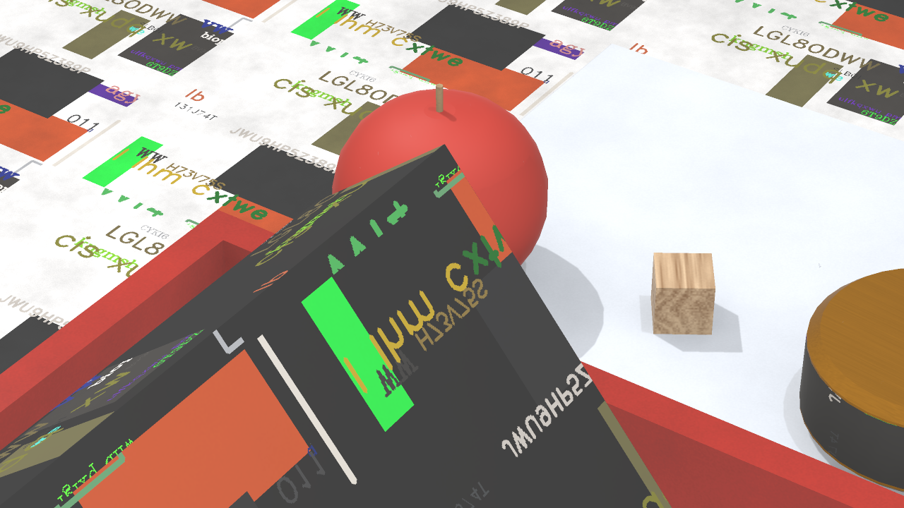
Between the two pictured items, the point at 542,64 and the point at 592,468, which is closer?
the point at 592,468

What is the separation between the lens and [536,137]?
883mm

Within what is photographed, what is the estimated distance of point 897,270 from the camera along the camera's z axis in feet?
2.468

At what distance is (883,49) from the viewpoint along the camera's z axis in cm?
229.4

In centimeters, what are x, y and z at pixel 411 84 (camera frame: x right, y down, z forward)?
(-4.1, -17.3, 224.4)

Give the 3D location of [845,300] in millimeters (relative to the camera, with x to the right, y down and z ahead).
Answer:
(132, 15, 739)

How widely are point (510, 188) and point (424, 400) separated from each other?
260 millimetres

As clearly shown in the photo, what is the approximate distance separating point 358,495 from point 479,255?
0.240 ft

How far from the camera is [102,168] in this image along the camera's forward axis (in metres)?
2.125

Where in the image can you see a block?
(682,293)

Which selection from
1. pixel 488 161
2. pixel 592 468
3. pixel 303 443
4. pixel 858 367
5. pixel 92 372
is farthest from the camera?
pixel 488 161

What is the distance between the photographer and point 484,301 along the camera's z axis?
527 mm

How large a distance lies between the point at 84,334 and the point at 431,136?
15.5 cm

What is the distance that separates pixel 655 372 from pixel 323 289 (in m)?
0.287

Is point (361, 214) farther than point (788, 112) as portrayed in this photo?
No

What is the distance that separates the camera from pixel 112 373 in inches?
19.76

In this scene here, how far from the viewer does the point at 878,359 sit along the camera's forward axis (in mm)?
714

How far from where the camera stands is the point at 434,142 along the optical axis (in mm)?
756
